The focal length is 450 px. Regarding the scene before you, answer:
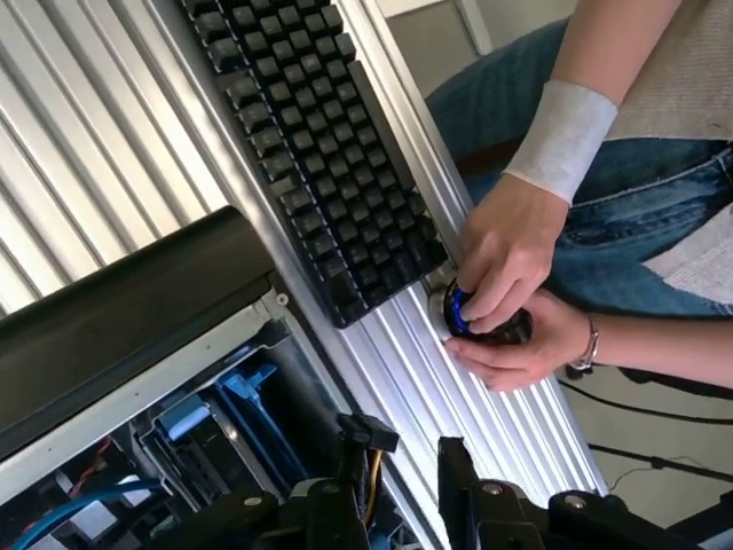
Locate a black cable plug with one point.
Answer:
(368, 439)

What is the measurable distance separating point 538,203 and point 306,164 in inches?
7.12

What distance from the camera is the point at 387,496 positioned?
8.47 inches

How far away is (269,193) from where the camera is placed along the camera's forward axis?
0.354 metres

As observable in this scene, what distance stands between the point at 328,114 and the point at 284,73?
0.142ft

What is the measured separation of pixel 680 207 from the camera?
36.3cm

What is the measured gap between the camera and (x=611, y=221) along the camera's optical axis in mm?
405

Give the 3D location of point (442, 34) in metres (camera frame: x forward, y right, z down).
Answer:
(1.545, 0.266, -0.847)

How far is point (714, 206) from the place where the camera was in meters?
0.353

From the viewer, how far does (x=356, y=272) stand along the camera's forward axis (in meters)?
0.357

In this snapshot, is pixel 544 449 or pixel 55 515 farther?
pixel 544 449

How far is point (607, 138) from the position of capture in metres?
0.385

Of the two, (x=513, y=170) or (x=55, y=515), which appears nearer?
(x=55, y=515)

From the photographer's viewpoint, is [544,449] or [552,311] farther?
[544,449]

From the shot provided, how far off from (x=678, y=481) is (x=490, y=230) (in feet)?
7.792

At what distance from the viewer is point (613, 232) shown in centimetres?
40.8

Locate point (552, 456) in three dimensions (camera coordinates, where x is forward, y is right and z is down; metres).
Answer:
(0.509, 0.213, 0.201)

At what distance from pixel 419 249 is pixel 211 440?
253 mm

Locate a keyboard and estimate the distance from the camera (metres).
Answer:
(320, 160), 0.347 metres
